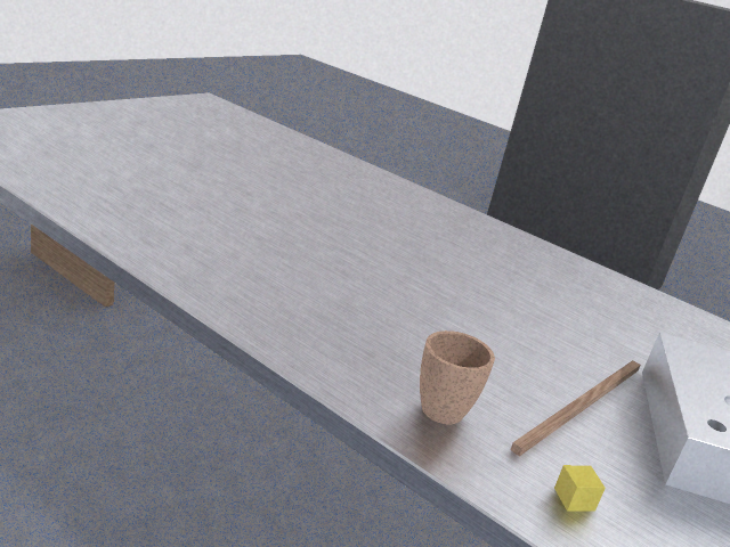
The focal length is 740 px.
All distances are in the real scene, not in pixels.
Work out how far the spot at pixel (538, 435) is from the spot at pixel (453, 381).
0.113 m
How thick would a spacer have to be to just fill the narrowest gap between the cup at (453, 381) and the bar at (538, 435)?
0.052 m
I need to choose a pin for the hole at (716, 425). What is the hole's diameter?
0.019 m
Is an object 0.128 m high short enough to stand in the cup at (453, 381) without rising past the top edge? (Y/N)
N
